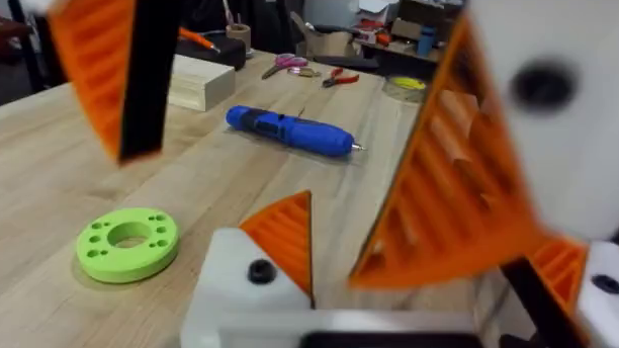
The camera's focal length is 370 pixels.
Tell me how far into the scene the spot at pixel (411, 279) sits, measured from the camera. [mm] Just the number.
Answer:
112
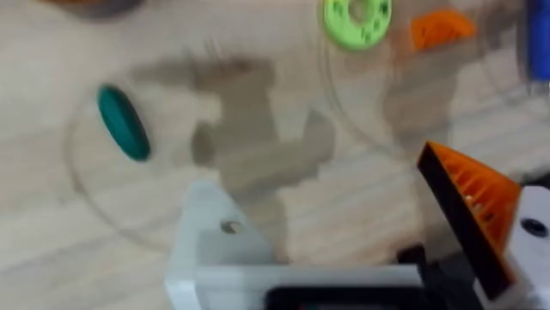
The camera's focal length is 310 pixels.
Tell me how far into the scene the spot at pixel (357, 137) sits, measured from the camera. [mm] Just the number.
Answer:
463
